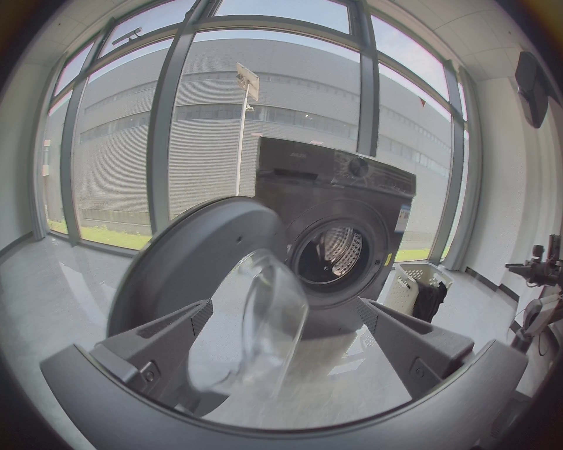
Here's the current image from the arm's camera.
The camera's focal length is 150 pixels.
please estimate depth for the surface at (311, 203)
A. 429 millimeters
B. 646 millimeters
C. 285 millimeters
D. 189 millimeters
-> A. 429 millimeters
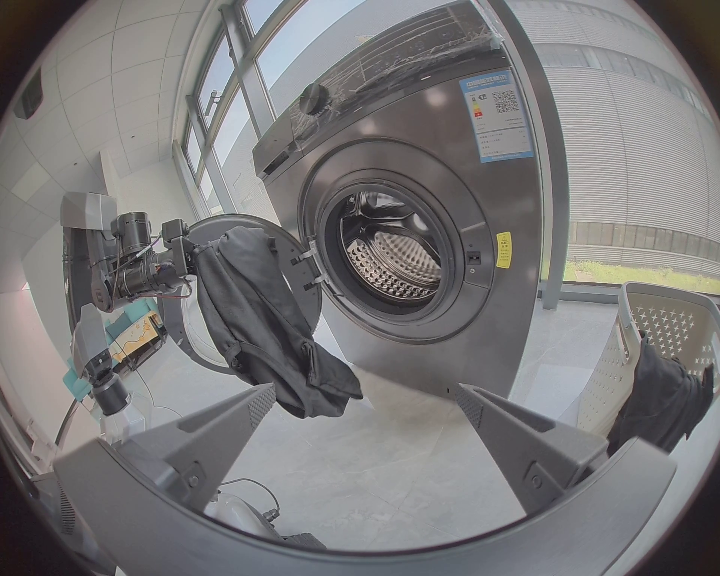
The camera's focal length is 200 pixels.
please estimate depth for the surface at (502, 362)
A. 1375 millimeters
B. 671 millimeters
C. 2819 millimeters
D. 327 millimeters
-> D. 327 millimeters
